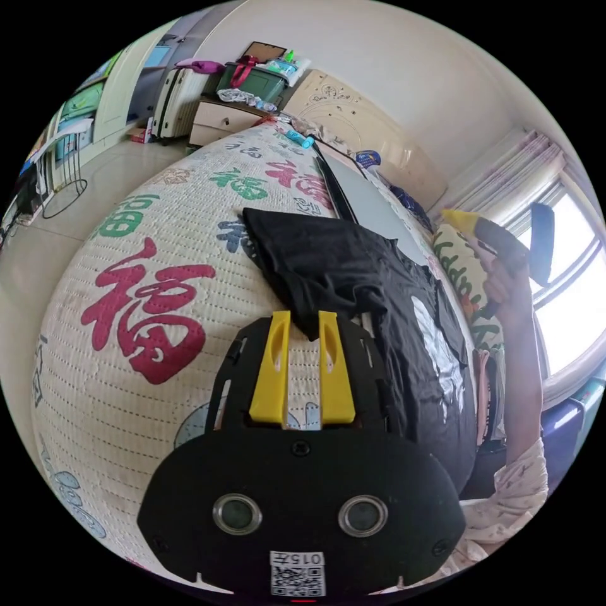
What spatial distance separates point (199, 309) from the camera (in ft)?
0.54

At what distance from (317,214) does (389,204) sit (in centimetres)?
105.6

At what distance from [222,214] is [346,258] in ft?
0.76

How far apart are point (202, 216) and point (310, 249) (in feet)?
0.60

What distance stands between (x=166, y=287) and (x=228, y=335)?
8.6 cm

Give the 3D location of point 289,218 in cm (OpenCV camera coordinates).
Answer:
(-2.9, -16.9, 30.5)

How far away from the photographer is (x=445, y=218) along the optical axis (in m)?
1.78

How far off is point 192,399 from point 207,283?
4.89 inches

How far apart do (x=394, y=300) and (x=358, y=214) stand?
0.33 m

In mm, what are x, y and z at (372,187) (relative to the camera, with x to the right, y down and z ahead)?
(492, -892, 1064)

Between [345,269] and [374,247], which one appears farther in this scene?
[374,247]

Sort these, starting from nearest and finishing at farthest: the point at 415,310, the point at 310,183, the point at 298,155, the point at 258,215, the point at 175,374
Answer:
the point at 175,374 < the point at 258,215 < the point at 415,310 < the point at 310,183 < the point at 298,155

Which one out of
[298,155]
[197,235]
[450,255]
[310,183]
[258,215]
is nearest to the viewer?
[197,235]

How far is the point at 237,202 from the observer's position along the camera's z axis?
0.28 meters

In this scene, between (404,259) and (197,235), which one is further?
(404,259)

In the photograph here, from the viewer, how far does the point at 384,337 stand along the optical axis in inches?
11.10

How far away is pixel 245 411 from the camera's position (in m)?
0.06

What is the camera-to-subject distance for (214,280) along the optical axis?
0.19 metres

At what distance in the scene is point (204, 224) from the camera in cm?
21.7

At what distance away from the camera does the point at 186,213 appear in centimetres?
20.9

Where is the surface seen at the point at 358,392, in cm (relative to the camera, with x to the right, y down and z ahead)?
(2.3, 3.5, 6.9)

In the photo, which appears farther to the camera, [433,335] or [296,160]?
[296,160]

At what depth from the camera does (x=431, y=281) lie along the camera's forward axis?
0.60 metres
